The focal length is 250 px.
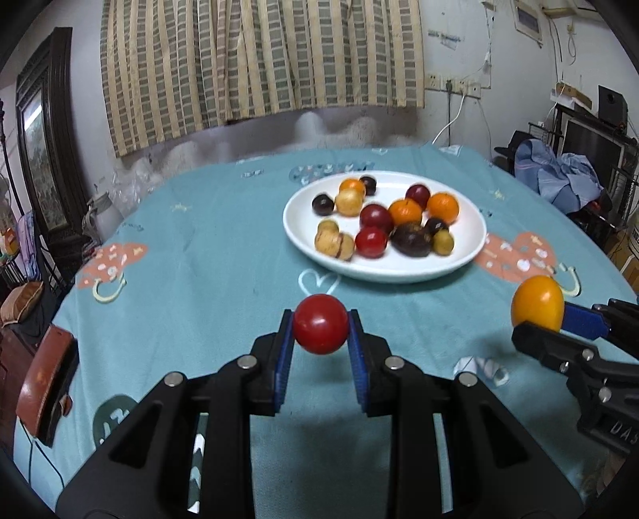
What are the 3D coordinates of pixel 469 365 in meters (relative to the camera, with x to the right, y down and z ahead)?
(0.116, 0.087, 0.151)

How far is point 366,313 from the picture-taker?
208mm

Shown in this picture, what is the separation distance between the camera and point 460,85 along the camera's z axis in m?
0.84

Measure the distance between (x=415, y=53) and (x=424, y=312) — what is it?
1.00m

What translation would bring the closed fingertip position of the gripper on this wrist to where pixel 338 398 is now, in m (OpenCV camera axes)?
(0.013, 0.066, 0.019)

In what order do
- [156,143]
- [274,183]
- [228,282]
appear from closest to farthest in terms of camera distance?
1. [228,282]
2. [274,183]
3. [156,143]

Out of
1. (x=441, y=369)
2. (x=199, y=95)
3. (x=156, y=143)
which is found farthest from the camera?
(x=156, y=143)

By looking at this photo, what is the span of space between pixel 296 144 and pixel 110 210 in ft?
2.75

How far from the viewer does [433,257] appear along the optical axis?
250 mm

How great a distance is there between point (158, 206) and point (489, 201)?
637 mm

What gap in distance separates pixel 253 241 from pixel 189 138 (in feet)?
3.16

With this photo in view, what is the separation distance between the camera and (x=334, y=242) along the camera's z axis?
0.769 feet

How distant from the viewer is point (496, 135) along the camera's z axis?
38.16 inches

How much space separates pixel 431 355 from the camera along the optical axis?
16.5cm

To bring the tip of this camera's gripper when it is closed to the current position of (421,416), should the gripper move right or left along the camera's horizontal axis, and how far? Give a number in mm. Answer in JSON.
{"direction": "right", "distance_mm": 28}

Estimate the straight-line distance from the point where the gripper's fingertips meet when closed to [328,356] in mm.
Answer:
65

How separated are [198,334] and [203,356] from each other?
0.02 metres

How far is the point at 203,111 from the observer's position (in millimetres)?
782

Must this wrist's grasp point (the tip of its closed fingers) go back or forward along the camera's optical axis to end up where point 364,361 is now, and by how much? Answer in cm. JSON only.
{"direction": "back", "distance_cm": 4.8}

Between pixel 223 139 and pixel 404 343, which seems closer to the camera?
pixel 404 343

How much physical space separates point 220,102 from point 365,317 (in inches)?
35.14

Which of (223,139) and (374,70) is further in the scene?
(223,139)

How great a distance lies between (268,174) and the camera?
49.6cm

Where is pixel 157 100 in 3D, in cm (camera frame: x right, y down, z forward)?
(-72.7, -68.4, 75.3)

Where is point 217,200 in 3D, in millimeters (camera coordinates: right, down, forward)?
(-190, -98, 420)

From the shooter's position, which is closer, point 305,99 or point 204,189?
point 204,189

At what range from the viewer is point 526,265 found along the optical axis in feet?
0.72
